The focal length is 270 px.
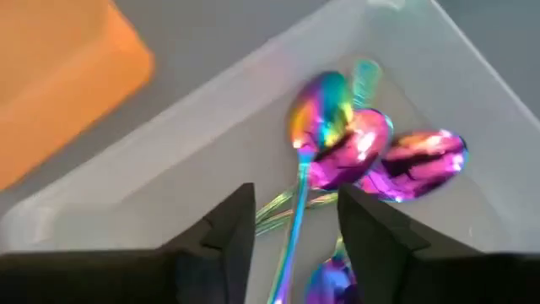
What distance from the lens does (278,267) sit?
0.192 metres

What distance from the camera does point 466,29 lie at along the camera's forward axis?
0.204 m

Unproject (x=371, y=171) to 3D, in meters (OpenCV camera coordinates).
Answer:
(0.068, 0.013, 0.185)

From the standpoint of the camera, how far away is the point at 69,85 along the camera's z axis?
0.156 meters

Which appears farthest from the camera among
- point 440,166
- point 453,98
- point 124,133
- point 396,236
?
point 124,133

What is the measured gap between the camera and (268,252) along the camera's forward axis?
0.195 metres

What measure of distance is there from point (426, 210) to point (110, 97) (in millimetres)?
231

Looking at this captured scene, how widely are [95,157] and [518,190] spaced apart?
0.298 meters

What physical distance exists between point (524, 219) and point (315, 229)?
0.129m

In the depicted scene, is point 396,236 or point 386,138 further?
point 386,138

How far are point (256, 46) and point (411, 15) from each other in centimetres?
12.2

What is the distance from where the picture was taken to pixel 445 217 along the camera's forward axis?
0.610 feet

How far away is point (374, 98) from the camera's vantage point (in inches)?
8.00

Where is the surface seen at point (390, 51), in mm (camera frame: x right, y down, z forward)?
(92, -77, 208)

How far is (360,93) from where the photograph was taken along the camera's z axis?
0.202m

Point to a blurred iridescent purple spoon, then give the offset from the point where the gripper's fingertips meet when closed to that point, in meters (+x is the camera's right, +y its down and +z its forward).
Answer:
[321,118], offset (0.024, -0.041, 0.075)

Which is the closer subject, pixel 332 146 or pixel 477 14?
pixel 332 146

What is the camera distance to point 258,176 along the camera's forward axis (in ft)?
0.669
